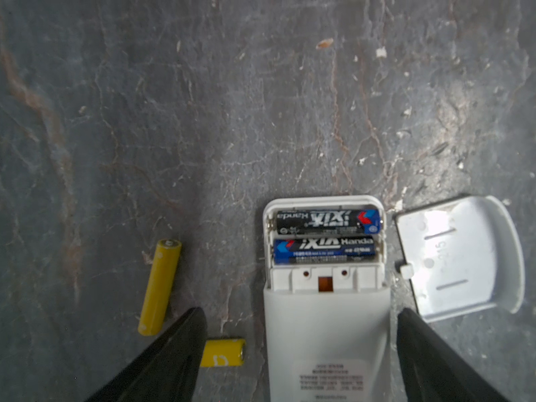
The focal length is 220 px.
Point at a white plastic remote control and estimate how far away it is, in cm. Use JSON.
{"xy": [327, 334], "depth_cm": 9.3}
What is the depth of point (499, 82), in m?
0.10
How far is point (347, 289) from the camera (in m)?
0.09
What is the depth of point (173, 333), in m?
0.08
